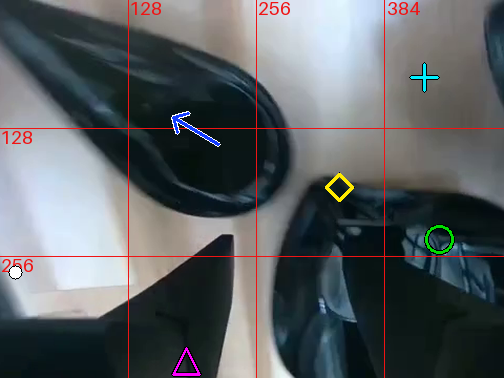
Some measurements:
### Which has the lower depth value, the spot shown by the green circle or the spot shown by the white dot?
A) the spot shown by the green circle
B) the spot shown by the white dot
A)

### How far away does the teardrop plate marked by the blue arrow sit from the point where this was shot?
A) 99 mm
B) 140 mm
A)

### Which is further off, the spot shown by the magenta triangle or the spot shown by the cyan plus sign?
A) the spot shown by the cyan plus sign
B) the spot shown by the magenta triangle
A)

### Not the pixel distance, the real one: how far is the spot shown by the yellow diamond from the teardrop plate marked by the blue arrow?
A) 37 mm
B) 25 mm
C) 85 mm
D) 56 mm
D)

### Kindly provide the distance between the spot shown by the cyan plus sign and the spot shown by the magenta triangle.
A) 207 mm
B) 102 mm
B)

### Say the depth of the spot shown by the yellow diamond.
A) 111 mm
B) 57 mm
A)

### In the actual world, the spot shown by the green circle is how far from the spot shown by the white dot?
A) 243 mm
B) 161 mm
B)

